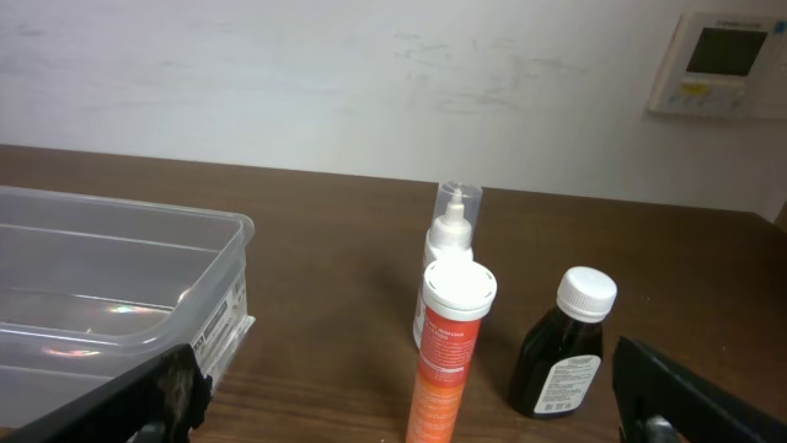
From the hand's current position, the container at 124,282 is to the left.
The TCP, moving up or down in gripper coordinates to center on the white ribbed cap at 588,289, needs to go 0.06 metres down.
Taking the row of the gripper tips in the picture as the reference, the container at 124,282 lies above it.
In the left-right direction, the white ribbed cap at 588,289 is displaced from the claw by 0.11 metres to the right.
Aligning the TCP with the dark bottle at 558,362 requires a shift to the right.
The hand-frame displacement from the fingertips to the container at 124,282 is 0.22 metres to the left, 0.11 metres down and 0.21 metres forward.
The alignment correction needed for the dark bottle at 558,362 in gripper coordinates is 0.10 metres to the right and 0.11 metres down.
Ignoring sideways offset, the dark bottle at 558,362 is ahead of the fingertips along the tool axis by 0.12 metres.
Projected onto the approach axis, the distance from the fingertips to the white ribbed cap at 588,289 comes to 0.12 metres.
